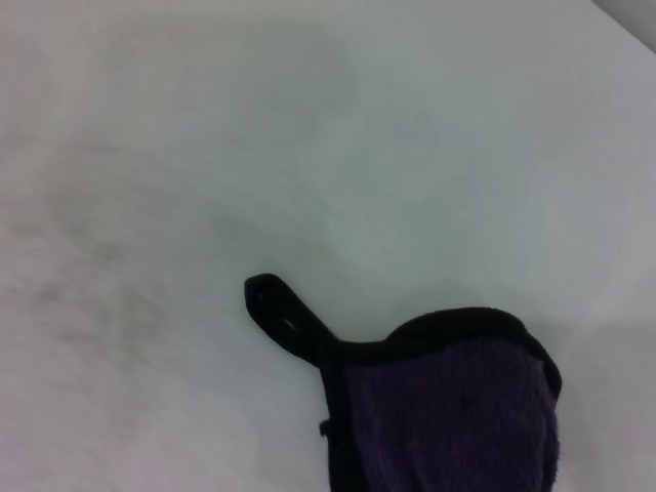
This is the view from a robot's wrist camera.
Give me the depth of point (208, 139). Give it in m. About 0.255 m.
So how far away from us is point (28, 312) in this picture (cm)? Depth: 22.0 cm.
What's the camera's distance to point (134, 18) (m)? That's 0.269 m.
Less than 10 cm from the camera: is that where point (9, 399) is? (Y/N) N
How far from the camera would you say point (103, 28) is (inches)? Approximately 10.5 in.
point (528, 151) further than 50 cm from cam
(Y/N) N
